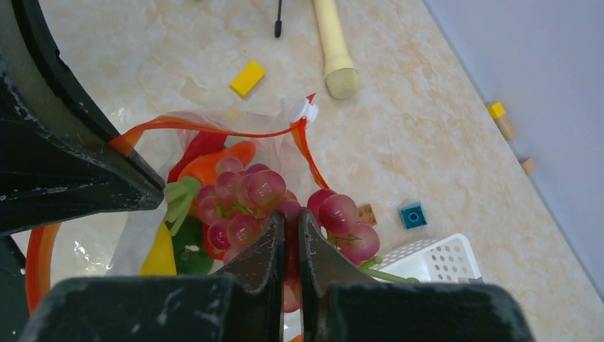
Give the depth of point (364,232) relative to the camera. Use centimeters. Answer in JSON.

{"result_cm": 14.6}

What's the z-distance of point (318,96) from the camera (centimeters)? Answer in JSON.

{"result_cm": 46.6}

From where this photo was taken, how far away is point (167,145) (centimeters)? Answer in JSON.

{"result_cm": 38.1}

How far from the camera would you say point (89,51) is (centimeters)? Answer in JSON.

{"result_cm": 37.1}

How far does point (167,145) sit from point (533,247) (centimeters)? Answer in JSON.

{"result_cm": 64.6}

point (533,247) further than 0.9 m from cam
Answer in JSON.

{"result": false}

